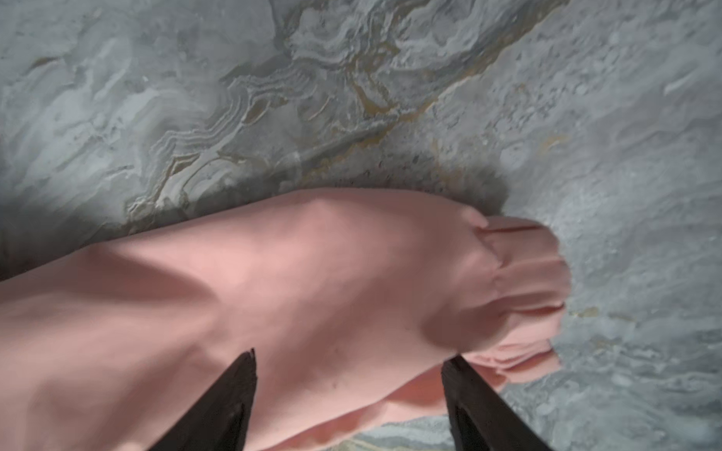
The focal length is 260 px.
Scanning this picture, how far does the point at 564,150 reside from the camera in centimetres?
10.8

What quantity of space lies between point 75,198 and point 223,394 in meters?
0.166

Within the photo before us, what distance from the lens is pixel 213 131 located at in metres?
0.123

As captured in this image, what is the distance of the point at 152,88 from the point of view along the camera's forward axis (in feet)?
0.391

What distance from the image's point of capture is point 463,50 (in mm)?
100

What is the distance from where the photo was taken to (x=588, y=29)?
0.093m

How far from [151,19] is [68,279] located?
0.434ft

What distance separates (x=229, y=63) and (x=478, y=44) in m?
0.104

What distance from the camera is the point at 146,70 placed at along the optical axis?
117 mm

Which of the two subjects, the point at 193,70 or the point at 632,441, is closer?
the point at 193,70

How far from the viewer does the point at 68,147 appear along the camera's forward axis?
136mm

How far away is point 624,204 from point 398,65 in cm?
10.6

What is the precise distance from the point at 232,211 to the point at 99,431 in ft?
0.449

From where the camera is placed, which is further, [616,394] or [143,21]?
[616,394]

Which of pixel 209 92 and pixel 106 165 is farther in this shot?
pixel 106 165

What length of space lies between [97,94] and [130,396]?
0.152m

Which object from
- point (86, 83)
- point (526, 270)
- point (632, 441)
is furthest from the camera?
point (632, 441)

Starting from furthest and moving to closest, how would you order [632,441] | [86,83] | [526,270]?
[632,441]
[86,83]
[526,270]

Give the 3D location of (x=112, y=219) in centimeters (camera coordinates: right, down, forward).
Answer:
(-15.1, -0.3, 15.0)

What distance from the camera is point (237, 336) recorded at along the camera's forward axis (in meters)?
0.138

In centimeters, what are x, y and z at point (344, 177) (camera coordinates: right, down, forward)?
(-0.8, -2.2, 12.3)

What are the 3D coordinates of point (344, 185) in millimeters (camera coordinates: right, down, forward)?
(-8, -18, 125)

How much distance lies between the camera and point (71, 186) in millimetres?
145
